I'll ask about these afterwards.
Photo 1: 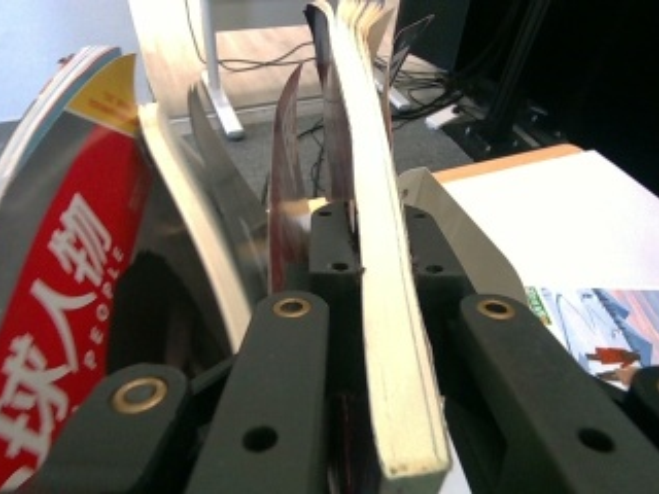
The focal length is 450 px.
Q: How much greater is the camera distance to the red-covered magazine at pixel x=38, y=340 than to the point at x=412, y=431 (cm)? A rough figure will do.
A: Roughly 7 cm farther from the camera.
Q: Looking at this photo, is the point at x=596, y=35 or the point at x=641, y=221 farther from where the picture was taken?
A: The point at x=596, y=35.
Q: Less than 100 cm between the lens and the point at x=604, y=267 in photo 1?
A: yes
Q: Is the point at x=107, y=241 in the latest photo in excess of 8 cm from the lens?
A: yes
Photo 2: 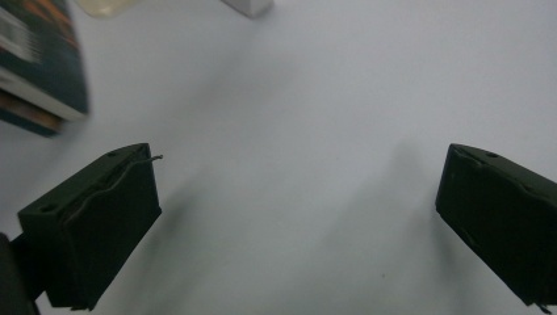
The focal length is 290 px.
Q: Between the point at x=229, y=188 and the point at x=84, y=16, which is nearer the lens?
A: The point at x=229, y=188 is nearer.
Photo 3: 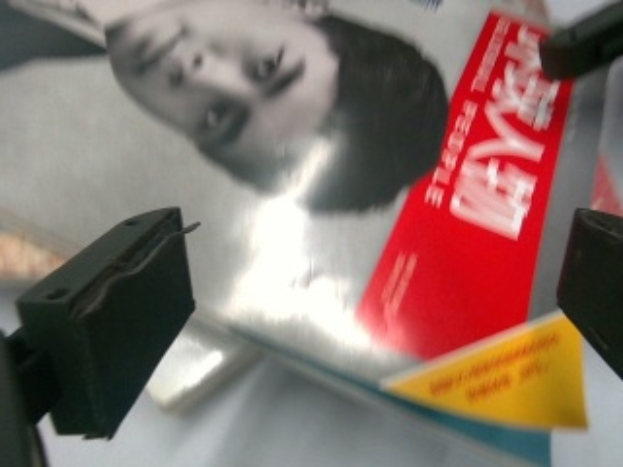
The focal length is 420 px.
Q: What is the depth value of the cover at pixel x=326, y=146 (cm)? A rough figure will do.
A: Close to 16 cm.
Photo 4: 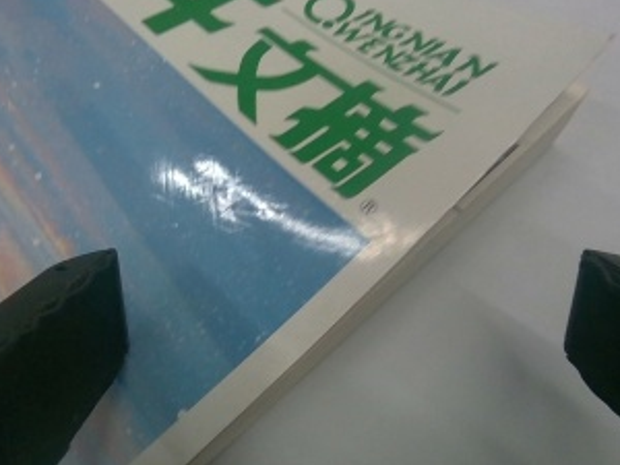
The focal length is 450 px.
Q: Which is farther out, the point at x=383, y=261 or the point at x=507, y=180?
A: It's the point at x=507, y=180.
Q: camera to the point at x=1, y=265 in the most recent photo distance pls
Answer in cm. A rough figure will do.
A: Its depth is about 10 cm.
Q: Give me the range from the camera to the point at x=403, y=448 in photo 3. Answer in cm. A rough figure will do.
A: It's roughly 14 cm from the lens.
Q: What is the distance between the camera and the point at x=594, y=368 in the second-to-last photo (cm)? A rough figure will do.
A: Roughly 15 cm from the viewpoint.
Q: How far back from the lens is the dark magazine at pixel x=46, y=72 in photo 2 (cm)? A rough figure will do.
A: Its depth is about 11 cm.
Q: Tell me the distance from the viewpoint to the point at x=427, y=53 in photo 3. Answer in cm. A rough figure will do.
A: Approximately 18 cm.
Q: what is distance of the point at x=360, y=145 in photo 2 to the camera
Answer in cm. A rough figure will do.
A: The depth is 11 cm.
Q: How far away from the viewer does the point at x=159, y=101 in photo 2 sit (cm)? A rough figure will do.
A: Roughly 12 cm.
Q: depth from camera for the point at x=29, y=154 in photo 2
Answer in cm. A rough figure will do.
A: Close to 11 cm.
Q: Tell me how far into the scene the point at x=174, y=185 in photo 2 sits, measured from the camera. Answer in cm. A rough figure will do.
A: Somewhere near 11 cm.
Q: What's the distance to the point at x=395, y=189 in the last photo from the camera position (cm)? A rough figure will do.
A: Roughly 10 cm from the viewpoint.
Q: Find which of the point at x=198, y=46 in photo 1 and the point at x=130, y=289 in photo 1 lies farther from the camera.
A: the point at x=198, y=46 in photo 1
